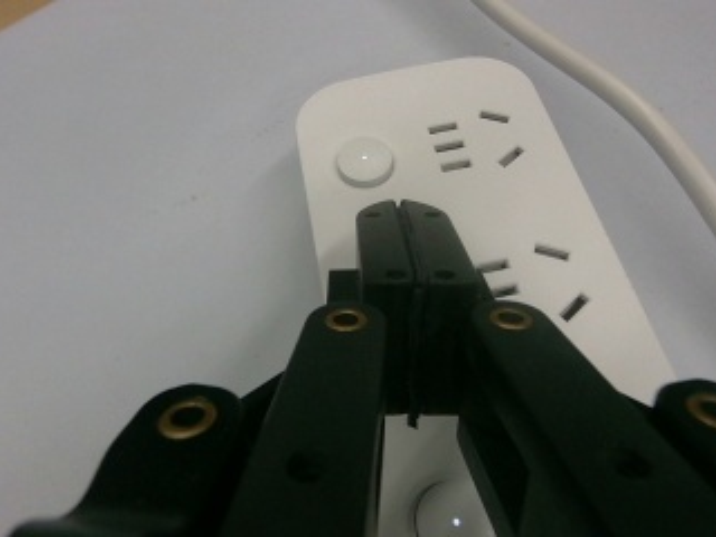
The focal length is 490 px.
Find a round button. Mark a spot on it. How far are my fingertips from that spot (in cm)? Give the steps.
Where the fingertips would meet: at (408, 277), depth ≈ 11.2 cm
Round button: at (365, 157), depth ≈ 13.0 cm
Forward = object depth − fingertip depth = 13.0 − 11.2 = 1.8 cm
Right of the fingertips ≈ -1.0 cm
Down from the fingertips ≈ -3.2 cm
Straight-line distance = √(forward² + right² + down²) = √(1.8² + (-1.0)² + (-3.2)²) = 3.8 cm
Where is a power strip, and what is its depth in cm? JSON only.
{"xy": [432, 133], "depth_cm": 13.7}
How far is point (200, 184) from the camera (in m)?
0.17
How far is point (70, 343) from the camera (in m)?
0.15
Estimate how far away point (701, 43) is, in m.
0.18
